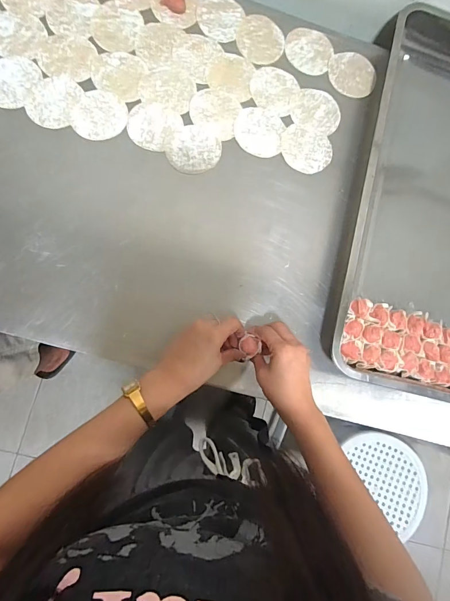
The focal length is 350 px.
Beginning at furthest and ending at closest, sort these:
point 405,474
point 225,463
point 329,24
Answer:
point 405,474 > point 329,24 > point 225,463

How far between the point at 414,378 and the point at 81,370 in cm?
106.5

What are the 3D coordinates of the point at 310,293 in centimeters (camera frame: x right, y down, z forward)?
(12.8, -1.0, 52.0)

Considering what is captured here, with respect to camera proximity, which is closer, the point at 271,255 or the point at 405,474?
the point at 271,255

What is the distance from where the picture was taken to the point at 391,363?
0.48 meters

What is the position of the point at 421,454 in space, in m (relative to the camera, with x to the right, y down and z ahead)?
(0.739, 0.577, 1.300)

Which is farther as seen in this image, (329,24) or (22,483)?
(329,24)

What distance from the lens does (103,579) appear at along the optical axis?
0.16 m

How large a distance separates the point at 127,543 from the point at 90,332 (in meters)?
0.33

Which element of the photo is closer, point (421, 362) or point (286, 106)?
point (421, 362)

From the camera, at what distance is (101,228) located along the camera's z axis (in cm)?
49.1

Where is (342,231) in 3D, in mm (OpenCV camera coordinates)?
(179, -106, 529)

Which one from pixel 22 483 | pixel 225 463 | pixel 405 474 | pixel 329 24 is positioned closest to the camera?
pixel 22 483

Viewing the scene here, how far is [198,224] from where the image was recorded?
498 mm

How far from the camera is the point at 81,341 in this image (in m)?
0.47

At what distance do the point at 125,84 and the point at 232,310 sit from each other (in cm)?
37.2

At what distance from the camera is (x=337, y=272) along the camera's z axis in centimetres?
52.3

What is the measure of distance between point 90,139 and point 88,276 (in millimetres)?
200

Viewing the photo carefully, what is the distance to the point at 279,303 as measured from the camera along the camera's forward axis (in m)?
0.51

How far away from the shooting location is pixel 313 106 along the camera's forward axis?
54.8 centimetres

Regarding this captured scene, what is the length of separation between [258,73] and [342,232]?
0.28m

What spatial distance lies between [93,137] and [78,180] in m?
0.07

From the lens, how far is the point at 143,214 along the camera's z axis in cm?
49.6
